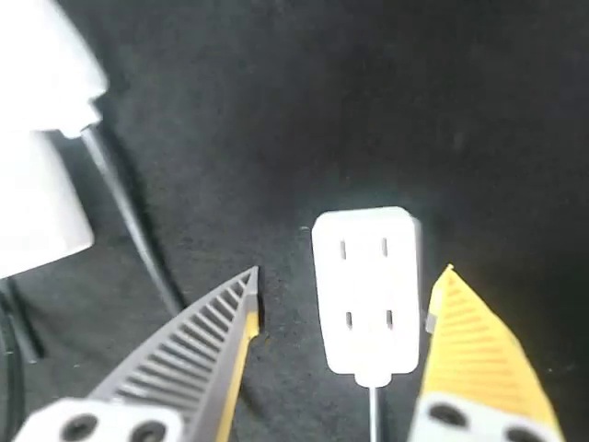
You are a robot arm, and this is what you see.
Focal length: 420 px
Operator: Tell me how far into the scene the point at (580, 121) sits, measured from the camera. In mm, please. A rough figure will do. Reply in plain English.
Robot: The depth is 128 millimetres.
Operator: If I'm looking through this camera, how far away is the point at (21, 214)? In mm, please. A rough figure will do. Reply in plain English.
Robot: Maybe 133 millimetres.
Operator: Taking depth into account, what's the distance between the point at (253, 56) and the point at (329, 179)? In mm, please. A rough figure will do. Reply in plain English.
Robot: It's about 47 millimetres.
Operator: Say the depth of the point at (328, 82). In mm, please. A rough figure will do. Reply in plain English.
Robot: Depth: 135 millimetres.
Operator: If you measured straight from the point at (580, 121) to the point at (283, 78) with a ruler, what would you get? In mm, please. A rough figure will do. Reply in plain English.
Robot: My estimate is 93 millimetres.
Operator: the depth at the point at (329, 179)? In mm, please. A rough figure will do. Reply in plain English.
Robot: It's about 140 millimetres away.
